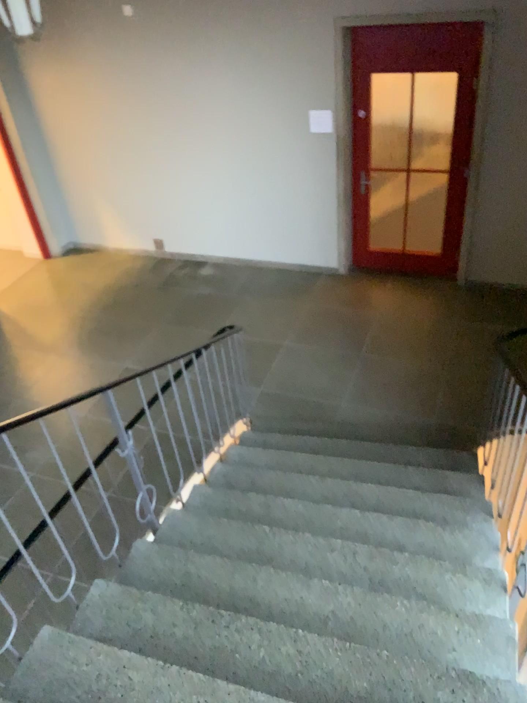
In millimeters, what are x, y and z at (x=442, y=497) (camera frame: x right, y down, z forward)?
(997, 849, 3266)

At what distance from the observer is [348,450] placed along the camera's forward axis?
4.02 meters

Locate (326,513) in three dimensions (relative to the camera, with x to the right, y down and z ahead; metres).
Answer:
(0.34, 0.89, 3.10)

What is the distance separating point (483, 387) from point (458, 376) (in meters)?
0.37

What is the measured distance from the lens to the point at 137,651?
2131 millimetres

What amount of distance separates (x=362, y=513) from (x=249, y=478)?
0.76m

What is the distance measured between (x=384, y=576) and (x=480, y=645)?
50 cm

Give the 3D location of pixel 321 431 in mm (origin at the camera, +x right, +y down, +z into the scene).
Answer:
(438, 649, 4379)

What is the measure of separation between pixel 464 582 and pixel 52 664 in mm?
1666

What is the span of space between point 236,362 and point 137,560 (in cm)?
197

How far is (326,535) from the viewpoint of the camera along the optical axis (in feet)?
9.43

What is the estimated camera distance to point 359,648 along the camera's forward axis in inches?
82.6

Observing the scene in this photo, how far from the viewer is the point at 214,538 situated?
111 inches

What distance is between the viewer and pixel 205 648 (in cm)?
209

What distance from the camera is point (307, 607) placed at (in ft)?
7.61

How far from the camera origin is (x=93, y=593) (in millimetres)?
2283

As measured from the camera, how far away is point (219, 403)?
416 cm
